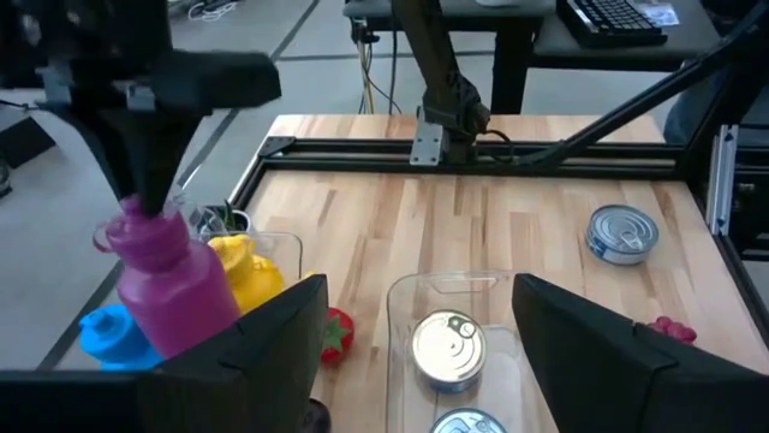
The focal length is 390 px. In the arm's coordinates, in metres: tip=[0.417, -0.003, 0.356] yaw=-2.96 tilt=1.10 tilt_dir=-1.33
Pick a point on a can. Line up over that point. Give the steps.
Can: pixel (447, 337)
Where the gripper would land: below the image
Gap right in the image ~ 0.020 m
Gap up in the image ~ 0.143 m
Image right, in the arm's axes = (cos(yaw), sin(yaw)) = (cos(-2.96), sin(-2.96)) = (-0.984, -0.181)
Image up, in the arm's axes = (-sin(yaw), cos(yaw)) = (0.181, -0.984)
Move = gap right * image right + gap up * image up = 0.020 * (-0.984, -0.181) + 0.143 * (0.181, -0.984) = (0.006, -0.144) m
New position = tip + move = (0.417, -0.003) + (0.006, -0.144) = (0.423, -0.147) m
Distance to move = sqrt(0.006**2 + (-0.144)**2) = 0.144 m
Lined up before moving (within 0.02 m)? 0.144 >= 0.02, so no
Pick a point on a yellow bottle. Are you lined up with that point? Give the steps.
Yellow bottle: pixel (255, 278)
Where the gripper would land: below the image
Gap right in the image ~ -0.174 m
Gap up in the image ~ 0.169 m
Image right, in the arm's axes = (cos(yaw), sin(yaw)) = (cos(-2.96), sin(-2.96)) = (-0.984, -0.181)
Image up, in the arm's axes = (-sin(yaw), cos(yaw)) = (0.181, -0.984)
Move = gap right * image right + gap up * image up = -0.174 * (-0.984, -0.181) + 0.169 * (0.181, -0.984) = (0.202, -0.135) m
New position = tip + move = (0.417, -0.003) + (0.202, -0.135) = (0.619, -0.138) m
Distance to move = sqrt(0.202**2 + (-0.135)**2) = 0.243 m
Lined up (within 0.02 m)? 0.243 >= 0.02, so no
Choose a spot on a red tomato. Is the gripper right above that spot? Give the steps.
Red tomato: pixel (340, 330)
Where the gripper would land: below the image
Gap right in the image ~ -0.102 m
Gap up in the image ~ 0.154 m
Image right, in the arm's axes = (cos(yaw), sin(yaw)) = (cos(-2.96), sin(-2.96)) = (-0.984, -0.181)
Image up, in the arm's axes = (-sin(yaw), cos(yaw)) = (0.181, -0.984)
Move = gap right * image right + gap up * image up = -0.102 * (-0.984, -0.181) + 0.154 * (0.181, -0.984) = (0.128, -0.133) m
New position = tip + move = (0.417, -0.003) + (0.128, -0.133) = (0.545, -0.136) m
Distance to move = sqrt(0.128**2 + (-0.133)**2) = 0.185 m
Lined up (within 0.02 m)? 0.185 >= 0.02, so no
